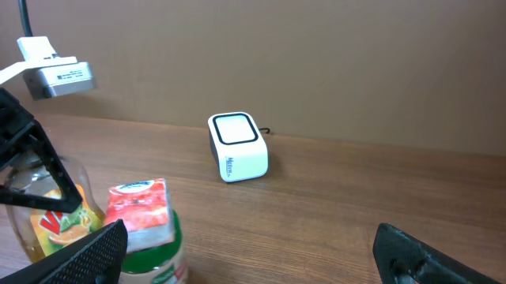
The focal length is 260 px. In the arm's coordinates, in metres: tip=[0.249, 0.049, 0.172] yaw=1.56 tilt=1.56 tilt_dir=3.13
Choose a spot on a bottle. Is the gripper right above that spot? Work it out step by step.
Bottle: pixel (48, 229)
Spot straight below the gripper: below the picture
Gap right in the picture ≈ -0.167 m
Gap up in the picture ≈ 0.087 m
Picture right, in the arm's axes = (cos(yaw), sin(yaw)) = (cos(1.56), sin(1.56)) = (0.011, 1.000)
Picture up, in the arm's axes = (-sin(yaw), cos(yaw)) = (-1.000, 0.011)
Move = gap right × picture right + gap up × picture up = -0.167 × (0.011, 1.000) + 0.087 × (-1.000, 0.011) = (-0.089, -0.166) m
Goal = tip + move = (0.249, 0.049) + (-0.089, -0.166) = (0.160, -0.117) m
Distance to move = √((-0.089)² + (-0.166)²) = 0.188 m
Lined up (within 0.02 m)? 0.188 ≥ 0.02, so no
